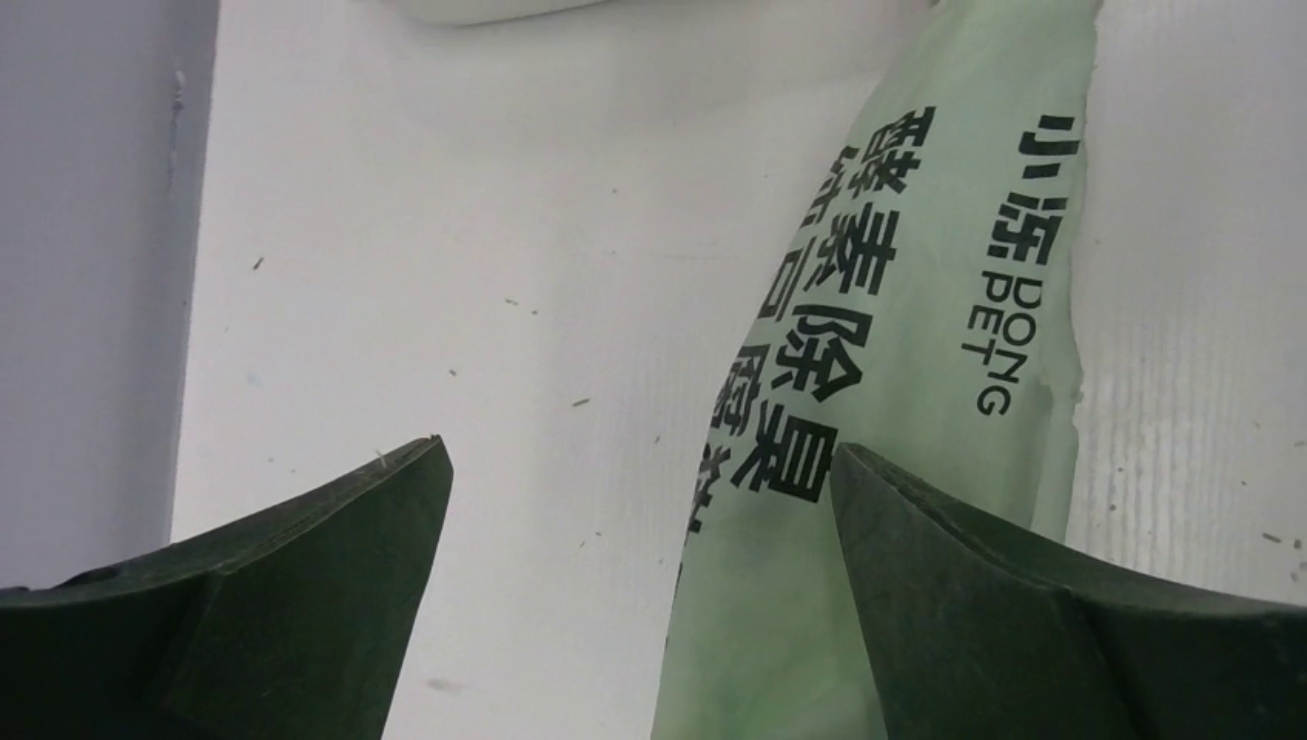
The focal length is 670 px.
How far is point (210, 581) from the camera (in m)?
0.073
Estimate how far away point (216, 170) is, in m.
0.511
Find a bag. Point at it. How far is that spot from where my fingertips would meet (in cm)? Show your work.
Where the fingertips would meet: at (640, 451), depth: about 14.9 cm
Bag: at (910, 358), depth: about 15.5 cm
Ahead = object depth - fingertip depth = 15.5 - 14.9 = 0.6 cm
Right of the fingertips: about 6.2 cm
Down from the fingertips: about -2.1 cm
Distance = sqrt(ahead^2 + right^2 + down^2) = sqrt(0.6^2 + 6.2^2 + (-2.1)^2) = 6.6 cm
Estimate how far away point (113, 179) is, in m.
0.488
